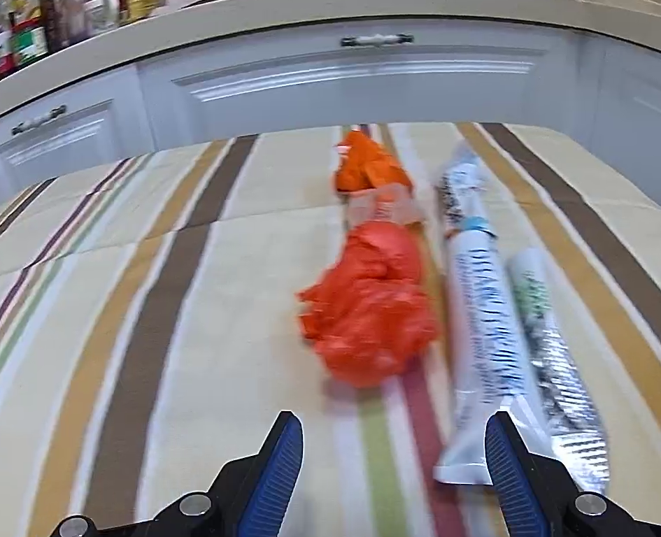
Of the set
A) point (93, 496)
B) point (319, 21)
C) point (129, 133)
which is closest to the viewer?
point (93, 496)

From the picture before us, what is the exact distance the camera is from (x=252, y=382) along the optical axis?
19.3 cm

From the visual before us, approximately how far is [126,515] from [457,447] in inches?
5.33

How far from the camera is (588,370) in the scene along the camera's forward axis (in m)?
0.170

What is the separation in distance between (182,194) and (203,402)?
246mm

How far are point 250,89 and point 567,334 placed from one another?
0.635 meters

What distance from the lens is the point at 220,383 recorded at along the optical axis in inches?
7.66

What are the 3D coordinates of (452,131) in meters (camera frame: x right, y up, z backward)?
(0.129, 0.154, -0.447)

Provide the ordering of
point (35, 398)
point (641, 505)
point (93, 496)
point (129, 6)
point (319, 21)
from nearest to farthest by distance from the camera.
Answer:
point (641, 505), point (93, 496), point (35, 398), point (319, 21), point (129, 6)

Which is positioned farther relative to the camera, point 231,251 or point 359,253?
point 231,251

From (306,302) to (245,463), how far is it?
0.124 meters

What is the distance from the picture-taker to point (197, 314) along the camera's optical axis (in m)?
0.237

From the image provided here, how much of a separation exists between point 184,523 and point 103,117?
74.3 cm

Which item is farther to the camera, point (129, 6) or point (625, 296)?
point (129, 6)

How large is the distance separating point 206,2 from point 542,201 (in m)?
0.623

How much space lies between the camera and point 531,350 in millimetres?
157

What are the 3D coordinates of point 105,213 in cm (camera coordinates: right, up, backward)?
(-22.2, 5.8, -38.2)

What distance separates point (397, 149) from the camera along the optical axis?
1.343ft

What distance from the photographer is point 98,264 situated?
0.989ft

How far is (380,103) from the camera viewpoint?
0.708 m

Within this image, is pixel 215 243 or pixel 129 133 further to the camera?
pixel 129 133

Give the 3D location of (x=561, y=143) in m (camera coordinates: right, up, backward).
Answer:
(0.247, 0.145, -0.413)

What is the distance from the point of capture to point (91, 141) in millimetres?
651
